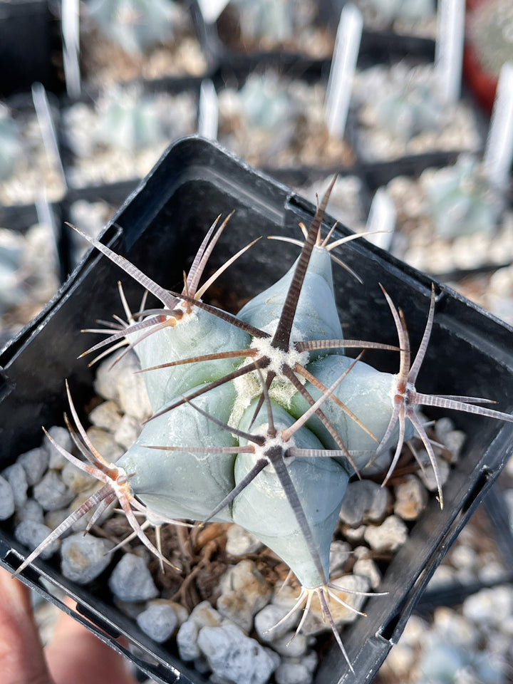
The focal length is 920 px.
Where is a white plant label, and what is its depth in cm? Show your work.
Position in the image: (47, 127)
Opposite edges: (35, 83), (64, 187)
Span in the image = √((64 - 35)² + (187 - 83)²) = 108 px
Physical span ≈ 5.5 cm
Distance from the camera = focal length · physical span / span in the image = 920 · 5.5 / 108 = 46.9 cm
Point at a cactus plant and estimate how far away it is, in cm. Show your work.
Position in the image: (462, 199)
Opposite edges: (449, 167), (475, 232)
Span in the image = √((475 - 449)² + (232 - 167)²) = 70 px
Physical span ≈ 3.7 cm
Distance from the camera = focal length · physical span / span in the image = 920 · 3.7 / 70 = 48.6 cm
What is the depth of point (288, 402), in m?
0.283
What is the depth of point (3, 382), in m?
0.323
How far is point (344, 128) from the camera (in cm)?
51.1
